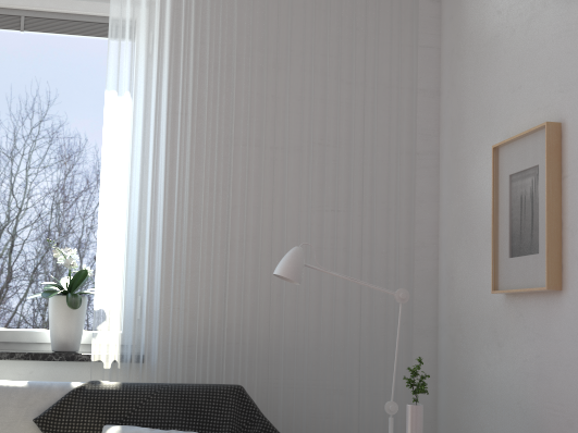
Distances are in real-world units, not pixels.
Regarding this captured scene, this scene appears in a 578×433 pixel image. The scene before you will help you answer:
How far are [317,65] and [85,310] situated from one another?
1.37 meters

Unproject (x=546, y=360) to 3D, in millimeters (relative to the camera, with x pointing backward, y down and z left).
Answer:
(-3033, 453, -810)

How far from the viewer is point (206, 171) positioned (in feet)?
12.6

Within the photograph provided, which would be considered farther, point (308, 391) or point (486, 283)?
point (308, 391)

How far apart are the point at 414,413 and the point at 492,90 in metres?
1.29

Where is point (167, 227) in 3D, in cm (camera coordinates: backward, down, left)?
(-378, 4, 48)

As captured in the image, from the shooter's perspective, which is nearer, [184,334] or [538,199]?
[538,199]

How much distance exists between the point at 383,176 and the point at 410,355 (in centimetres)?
74

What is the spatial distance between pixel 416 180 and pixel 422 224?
0.19 metres

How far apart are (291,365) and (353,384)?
27cm

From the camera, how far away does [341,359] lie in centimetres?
385

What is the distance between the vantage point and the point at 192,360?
3739 mm

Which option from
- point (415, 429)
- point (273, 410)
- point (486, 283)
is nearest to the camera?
point (415, 429)

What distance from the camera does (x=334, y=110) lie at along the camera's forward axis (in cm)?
395

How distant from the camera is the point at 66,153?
407 centimetres

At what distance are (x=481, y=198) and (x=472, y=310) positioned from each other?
16.8 inches

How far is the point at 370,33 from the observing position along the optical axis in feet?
13.2

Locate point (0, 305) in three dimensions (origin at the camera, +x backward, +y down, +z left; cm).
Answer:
(-395, 36, 118)

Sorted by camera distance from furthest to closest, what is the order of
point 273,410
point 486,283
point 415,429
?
1. point 273,410
2. point 486,283
3. point 415,429

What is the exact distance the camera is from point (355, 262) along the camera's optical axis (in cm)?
391

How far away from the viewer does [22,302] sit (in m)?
3.97

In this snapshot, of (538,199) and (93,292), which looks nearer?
(538,199)

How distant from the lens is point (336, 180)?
3.94m
